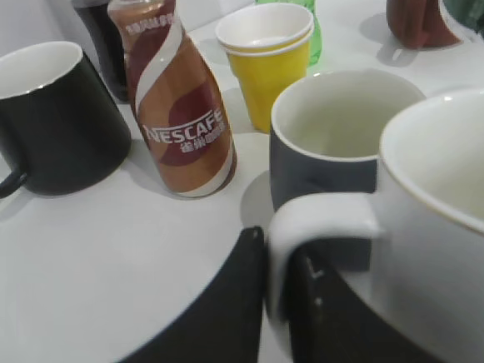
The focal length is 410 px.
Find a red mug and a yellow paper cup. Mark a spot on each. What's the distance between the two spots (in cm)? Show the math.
Red mug: pixel (417, 5), depth ≈ 35.6 cm
Yellow paper cup: pixel (266, 55), depth ≈ 27.7 cm
Offset in the image plane ≈ 14.3 cm
Depth offset = 35.6 - 27.7 = 7.9 cm
Straight-line distance = √(offset in the image plane² + depth offset²) = √(14.3² + 7.9²) = 16.3 cm
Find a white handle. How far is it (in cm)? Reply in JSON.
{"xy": [321, 221], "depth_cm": 9.5}
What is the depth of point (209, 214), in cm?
27.0
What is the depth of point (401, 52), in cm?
39.9
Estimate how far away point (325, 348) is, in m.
0.064
